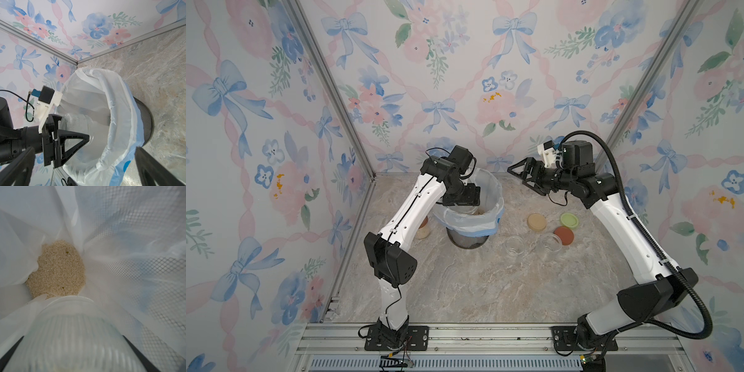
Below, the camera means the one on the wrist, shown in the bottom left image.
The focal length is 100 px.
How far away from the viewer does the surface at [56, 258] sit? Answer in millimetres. 264 millimetres
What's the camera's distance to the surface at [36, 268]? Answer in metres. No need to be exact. 0.24 metres
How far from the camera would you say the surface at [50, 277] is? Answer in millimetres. 272 millimetres
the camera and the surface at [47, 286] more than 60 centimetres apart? nope
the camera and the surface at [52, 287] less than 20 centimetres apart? nope
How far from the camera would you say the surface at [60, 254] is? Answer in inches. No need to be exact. 10 inches
